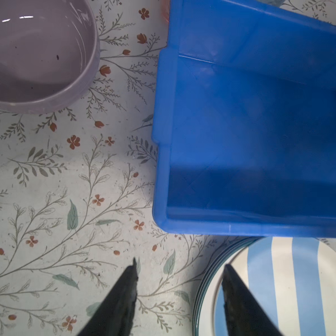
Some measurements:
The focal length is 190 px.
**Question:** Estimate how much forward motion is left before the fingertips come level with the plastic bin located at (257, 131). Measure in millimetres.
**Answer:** The plastic bin located at (257, 131): 234 millimeters.

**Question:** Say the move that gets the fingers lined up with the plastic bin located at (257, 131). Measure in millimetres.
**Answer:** The offset is 132 millimeters right and 1 millimeter up.

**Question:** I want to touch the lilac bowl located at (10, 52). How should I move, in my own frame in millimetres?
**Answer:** Move 216 millimeters left, 103 millimeters up and 226 millimeters forward.

